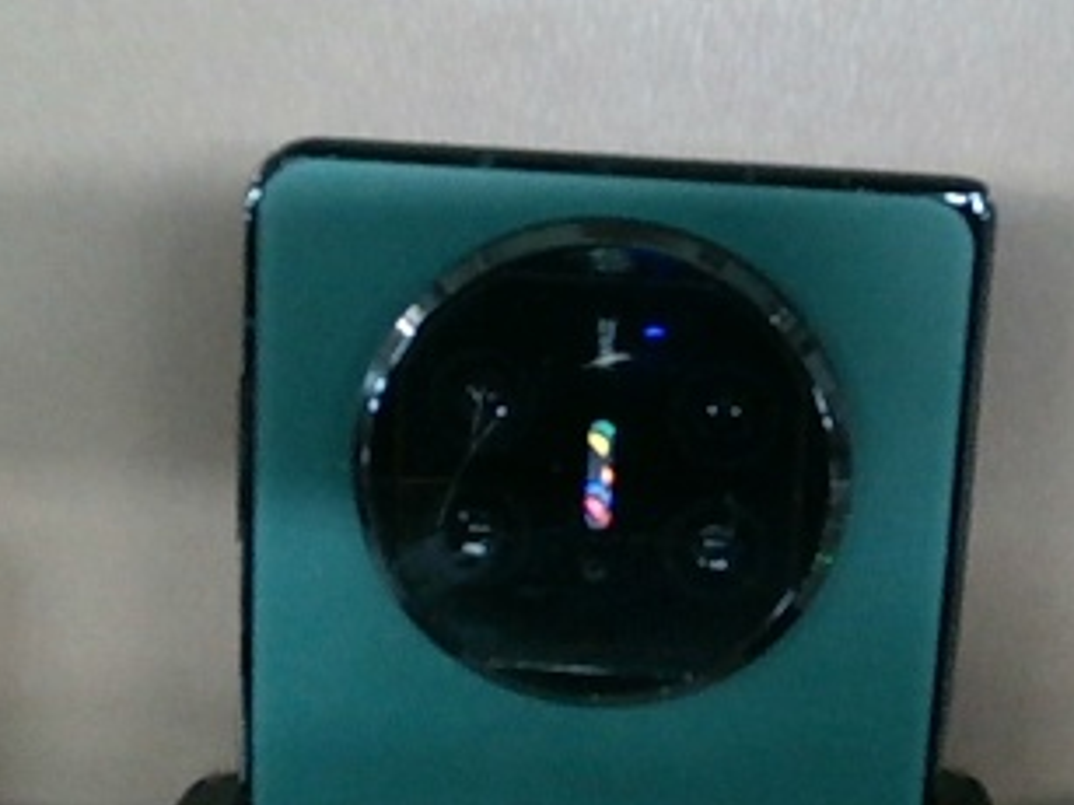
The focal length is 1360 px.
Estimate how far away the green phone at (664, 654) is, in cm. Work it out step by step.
True span ≈ 6.8 cm
Edges: (247, 640), (947, 665)
Span in the image = sqrt((947 - 247)^2 + (665 - 640)^2) = 700 px
Depth = focal length * true span / span in the image = 1360 * 6.8 / 700 = 13.2 cm
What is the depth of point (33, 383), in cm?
14.1
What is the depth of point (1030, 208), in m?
0.137
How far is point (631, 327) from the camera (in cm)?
12.3
